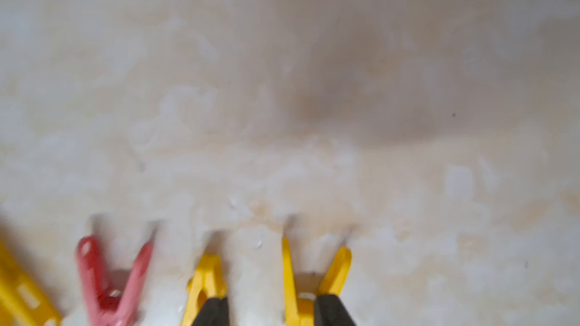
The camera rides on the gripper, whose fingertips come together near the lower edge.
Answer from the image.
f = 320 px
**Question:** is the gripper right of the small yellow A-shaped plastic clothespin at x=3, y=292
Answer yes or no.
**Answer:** Yes

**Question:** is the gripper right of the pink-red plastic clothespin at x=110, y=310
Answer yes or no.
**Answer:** Yes

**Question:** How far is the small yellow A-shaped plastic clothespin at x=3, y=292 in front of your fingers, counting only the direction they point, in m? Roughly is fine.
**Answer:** Roughly 0.03 m

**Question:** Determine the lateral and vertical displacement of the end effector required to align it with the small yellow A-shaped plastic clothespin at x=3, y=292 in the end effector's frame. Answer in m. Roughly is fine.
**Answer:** Left: 0.12 m / down: 0.03 m

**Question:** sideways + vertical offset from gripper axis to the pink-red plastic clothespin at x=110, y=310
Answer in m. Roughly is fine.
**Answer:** Left: 0.07 m / down: 0.04 m

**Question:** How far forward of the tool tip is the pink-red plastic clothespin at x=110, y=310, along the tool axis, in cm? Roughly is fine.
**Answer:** Roughly 3 cm

